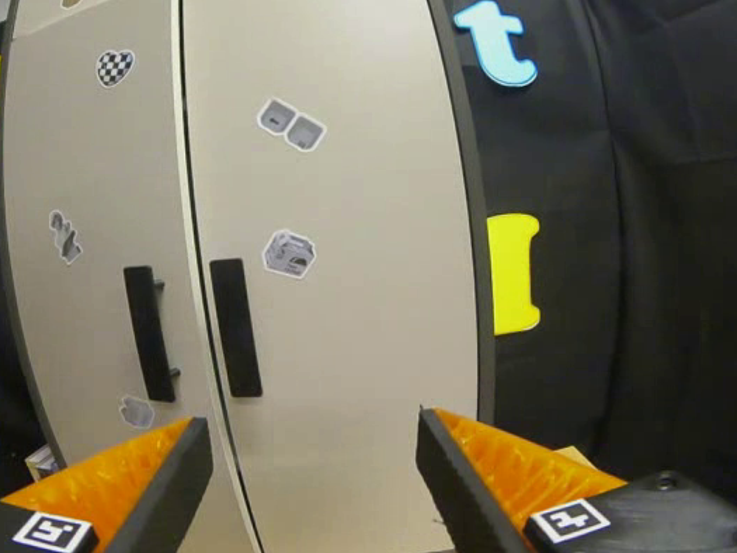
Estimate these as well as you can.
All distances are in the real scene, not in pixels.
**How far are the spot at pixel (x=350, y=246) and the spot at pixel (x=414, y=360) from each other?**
approximately 133 millimetres

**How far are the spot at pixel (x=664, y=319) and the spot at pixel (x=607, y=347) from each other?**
approximately 209 millimetres

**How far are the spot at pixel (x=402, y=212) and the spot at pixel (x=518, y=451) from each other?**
approximately 298 millimetres

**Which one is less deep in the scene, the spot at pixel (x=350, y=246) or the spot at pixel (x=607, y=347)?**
the spot at pixel (x=350, y=246)

